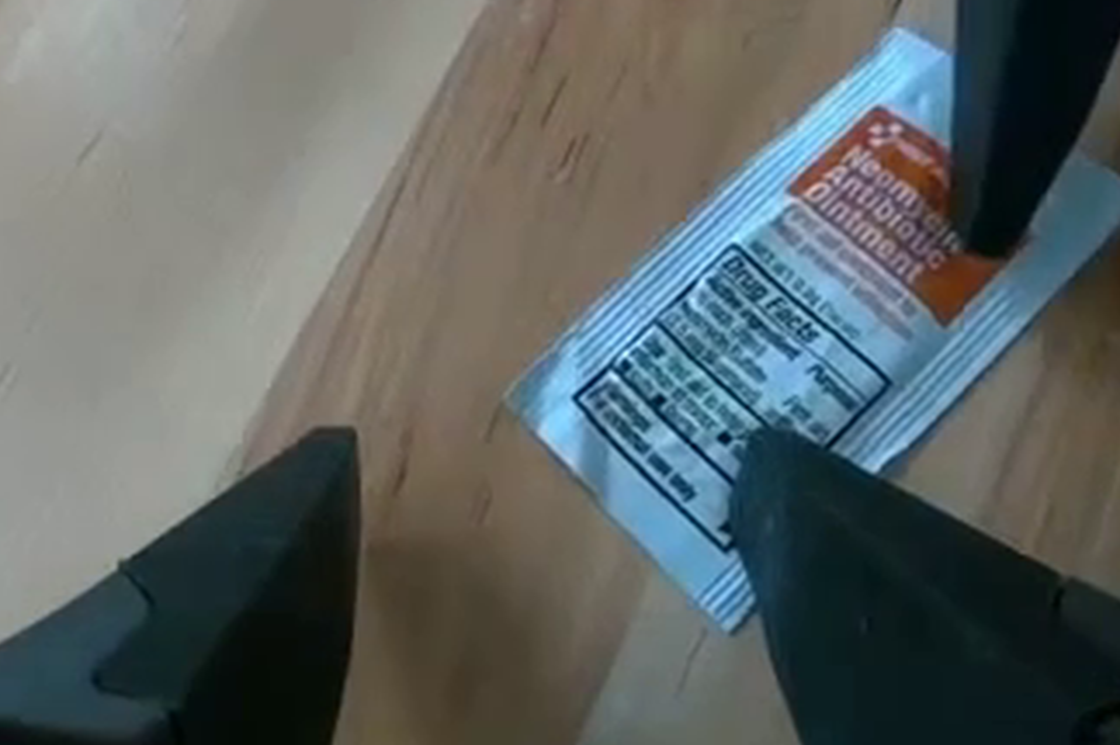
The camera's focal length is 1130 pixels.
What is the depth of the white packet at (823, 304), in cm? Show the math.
Physical size ≈ 3.1 cm
Edge pixels: (712, 197), (939, 417)
Apparent size = √((939 - 712)² + (417 - 197)²) = 316 px
Distance = focal length × physical size / apparent size = 1130 × 3.1 / 316 = 11.1 cm
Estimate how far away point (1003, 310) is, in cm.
11.0
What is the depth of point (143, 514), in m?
0.11
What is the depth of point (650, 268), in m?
0.12
